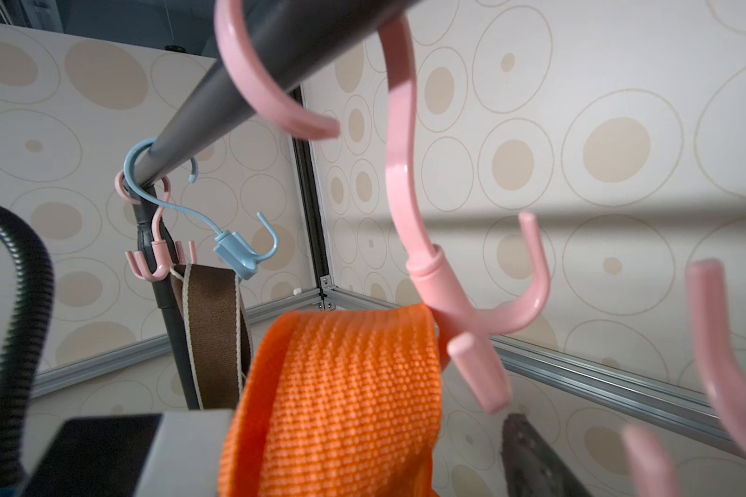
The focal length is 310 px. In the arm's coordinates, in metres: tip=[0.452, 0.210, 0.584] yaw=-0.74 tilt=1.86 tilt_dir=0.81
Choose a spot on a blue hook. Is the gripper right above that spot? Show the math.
Blue hook: at (234, 250)
Spot straight below the gripper: (410, 432)
Gap right in the image ~ -0.144 m
Gap up in the image ~ 0.170 m
Image right, in the arm's axes = (cos(yaw), sin(yaw)) = (cos(-0.74), sin(-0.74)) = (0.738, -0.674)
Image up, in the arm's axes = (-sin(yaw), cos(yaw)) = (0.674, 0.738)
Move = gap right * image right + gap up * image up = -0.144 * (0.738, -0.674) + 0.170 * (0.674, 0.738) = (0.008, 0.223) m
Target = tip + move = (0.452, 0.210) + (0.008, 0.223) = (0.460, 0.433) m
Distance to move = sqrt(0.008**2 + 0.223**2) = 0.223 m
Lined up (within 0.02 m)? 0.223 >= 0.02, so no
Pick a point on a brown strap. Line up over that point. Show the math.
Brown strap: at (206, 287)
Spot straight below the gripper: (410, 432)
Gap right in the image ~ -0.154 m
Gap up in the image ~ 0.142 m
Image right, in the arm's axes = (cos(yaw), sin(yaw)) = (cos(-0.74), sin(-0.74)) = (0.738, -0.674)
Image up, in the arm's axes = (-sin(yaw), cos(yaw)) = (0.674, 0.738)
Move = gap right * image right + gap up * image up = -0.154 * (0.738, -0.674) + 0.142 * (0.674, 0.738) = (-0.018, 0.209) m
Target = tip + move = (0.452, 0.210) + (-0.018, 0.209) = (0.434, 0.419) m
Distance to move = sqrt((-0.018)**2 + 0.209**2) = 0.210 m
Lined up to begin with (within 0.02 m)? 0.210 >= 0.02, so no
